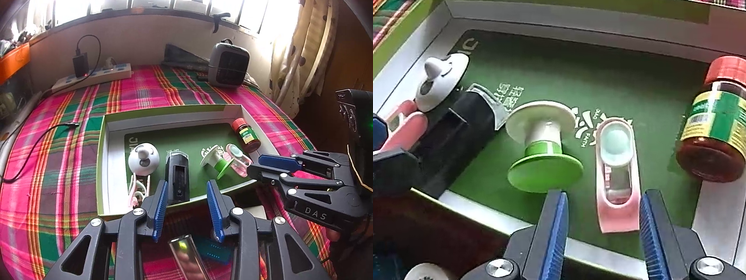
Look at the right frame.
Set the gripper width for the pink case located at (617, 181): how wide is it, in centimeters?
about 1.8 cm
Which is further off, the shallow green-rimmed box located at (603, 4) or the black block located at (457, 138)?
the shallow green-rimmed box
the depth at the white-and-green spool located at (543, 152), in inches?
about 5.9 in
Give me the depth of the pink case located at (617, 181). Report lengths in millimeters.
about 143 mm
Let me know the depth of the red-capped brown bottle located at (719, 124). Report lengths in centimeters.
about 14.1 cm
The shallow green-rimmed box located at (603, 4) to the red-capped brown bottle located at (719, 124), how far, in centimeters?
about 10.8 cm
